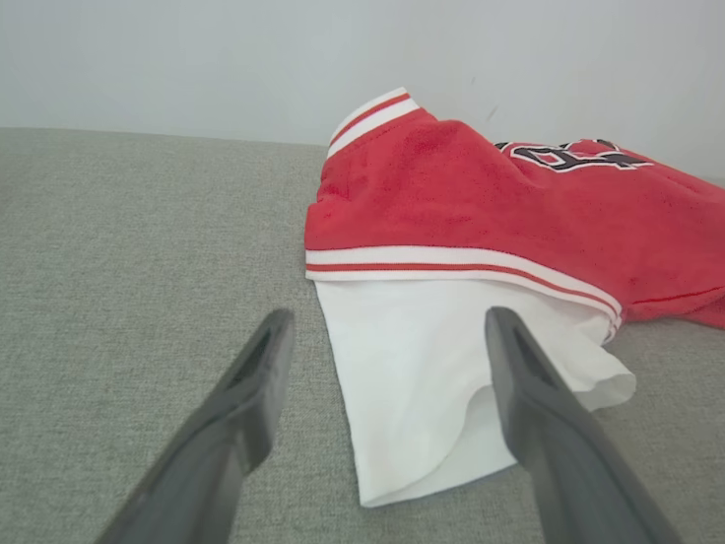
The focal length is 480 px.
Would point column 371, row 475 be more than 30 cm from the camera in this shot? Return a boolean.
False
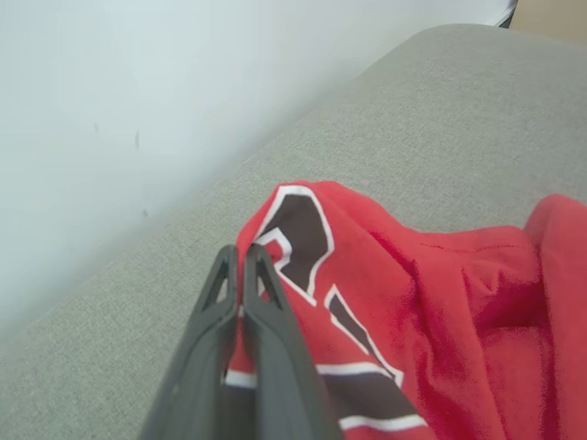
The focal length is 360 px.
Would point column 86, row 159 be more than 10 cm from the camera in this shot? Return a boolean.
True
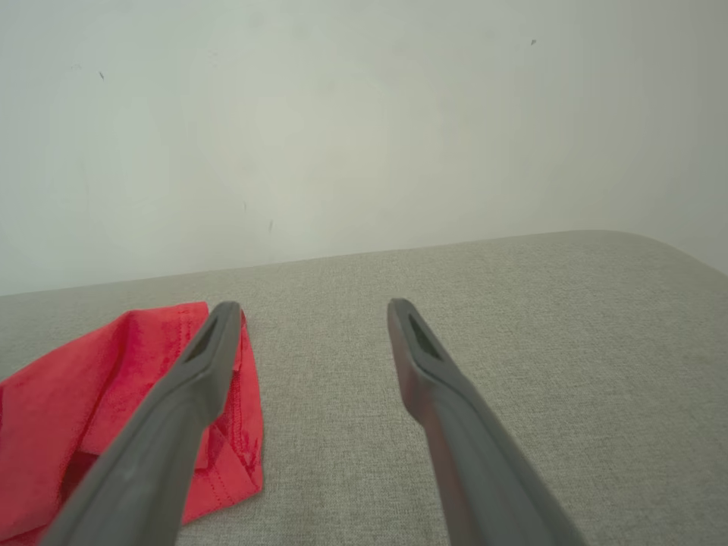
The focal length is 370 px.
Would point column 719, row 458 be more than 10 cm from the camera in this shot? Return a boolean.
True
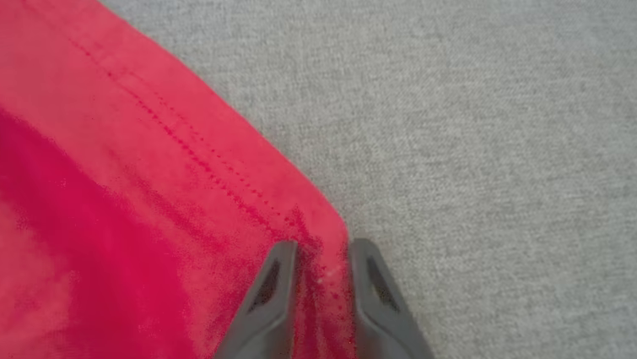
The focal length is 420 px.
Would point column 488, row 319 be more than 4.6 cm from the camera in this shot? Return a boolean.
True
